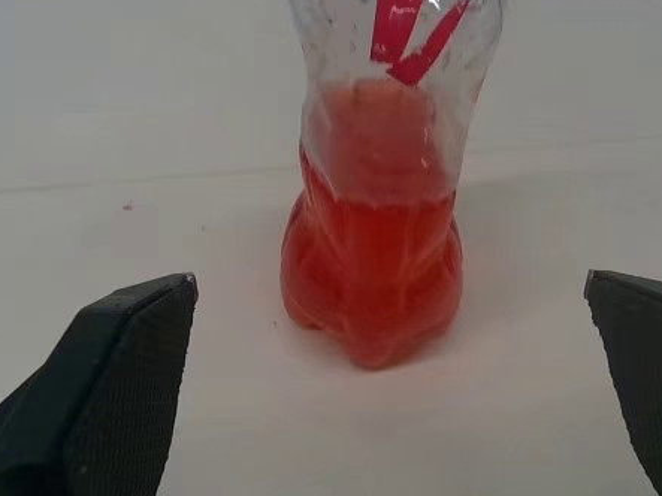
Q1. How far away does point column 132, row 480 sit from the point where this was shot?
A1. 7.4 cm

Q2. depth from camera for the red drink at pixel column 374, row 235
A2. 14.6 cm

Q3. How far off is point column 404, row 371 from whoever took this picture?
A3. 18.5 cm

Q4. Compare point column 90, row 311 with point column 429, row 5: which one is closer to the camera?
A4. Point column 90, row 311

